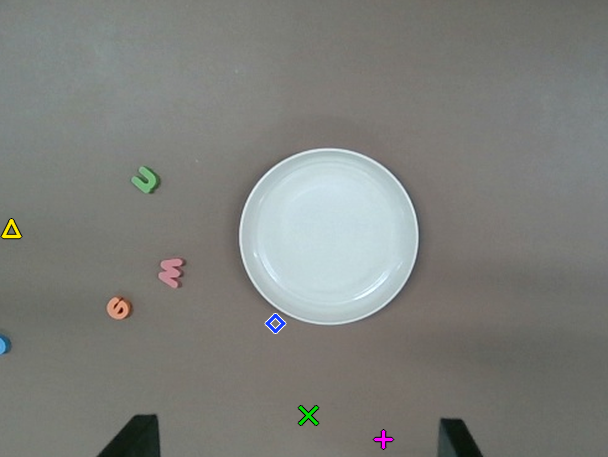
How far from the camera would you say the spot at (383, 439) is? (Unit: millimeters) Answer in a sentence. From where the picture was taken, the spot at (383, 439) is about 585 mm away.
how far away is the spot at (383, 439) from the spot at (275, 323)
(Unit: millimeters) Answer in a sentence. The Euclidean distance from the spot at (275, 323) to the spot at (383, 439) measures 202 mm.
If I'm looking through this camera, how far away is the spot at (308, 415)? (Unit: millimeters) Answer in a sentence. Judging by eye, the spot at (308, 415) is 589 mm from the camera.
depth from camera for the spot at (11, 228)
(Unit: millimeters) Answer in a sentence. The distance between the lens and the spot at (11, 228) is 581 mm.
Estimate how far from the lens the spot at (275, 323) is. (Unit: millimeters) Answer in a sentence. The estimated depth of the spot at (275, 323) from the camera is 575 mm.
